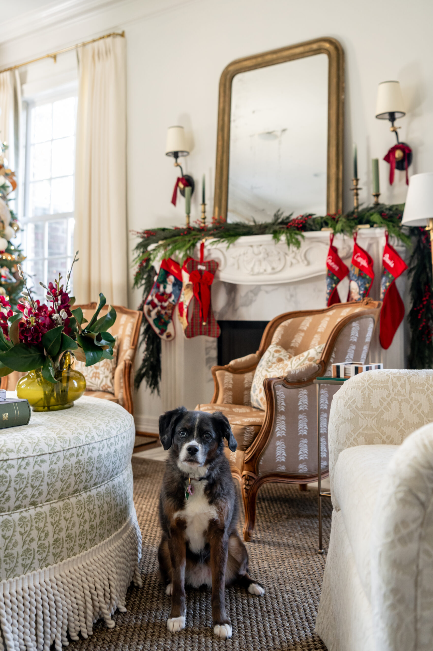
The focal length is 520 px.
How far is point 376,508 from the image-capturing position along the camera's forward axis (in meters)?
0.92

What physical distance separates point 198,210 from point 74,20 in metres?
2.40

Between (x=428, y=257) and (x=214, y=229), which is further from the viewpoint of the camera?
(x=214, y=229)

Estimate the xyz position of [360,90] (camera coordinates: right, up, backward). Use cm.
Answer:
(97, 159, -355)

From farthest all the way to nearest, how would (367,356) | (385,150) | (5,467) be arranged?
(385,150) → (367,356) → (5,467)

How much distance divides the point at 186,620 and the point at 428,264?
8.06ft

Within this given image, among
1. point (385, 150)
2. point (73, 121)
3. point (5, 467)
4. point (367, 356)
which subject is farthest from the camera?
point (73, 121)

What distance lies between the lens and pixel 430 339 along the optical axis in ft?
10.4

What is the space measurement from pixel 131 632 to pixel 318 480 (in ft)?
3.40

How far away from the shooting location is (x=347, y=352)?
2527 millimetres

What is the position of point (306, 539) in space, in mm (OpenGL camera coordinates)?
(390, -925, -2271)

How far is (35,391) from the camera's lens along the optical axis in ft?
5.96

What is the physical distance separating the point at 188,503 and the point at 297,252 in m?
2.33

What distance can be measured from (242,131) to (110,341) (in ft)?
8.70

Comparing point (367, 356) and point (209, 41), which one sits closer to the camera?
point (367, 356)

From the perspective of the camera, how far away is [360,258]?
3.24 m

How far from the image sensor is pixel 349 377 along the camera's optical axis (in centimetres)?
217

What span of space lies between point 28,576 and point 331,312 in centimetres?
209

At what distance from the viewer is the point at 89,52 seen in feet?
15.9

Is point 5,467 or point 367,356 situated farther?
point 367,356

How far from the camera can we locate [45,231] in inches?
217

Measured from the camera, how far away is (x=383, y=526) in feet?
2.88

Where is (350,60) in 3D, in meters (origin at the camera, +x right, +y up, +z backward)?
(0.91, 1.80, -3.58)
